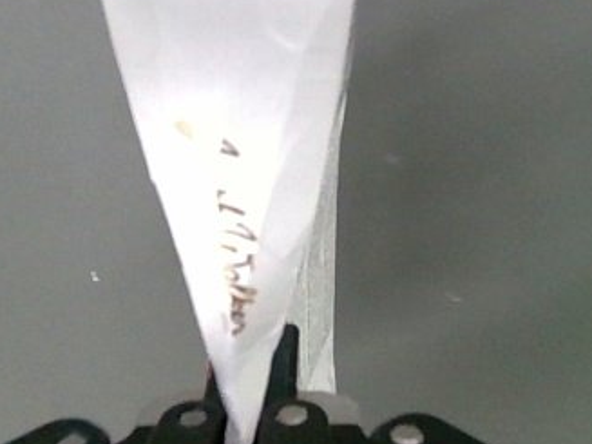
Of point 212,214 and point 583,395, point 583,395 is lower.
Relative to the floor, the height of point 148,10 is 0.28 metres.
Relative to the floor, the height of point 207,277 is 0.29 metres.
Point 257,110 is 0.29 metres above the floor.
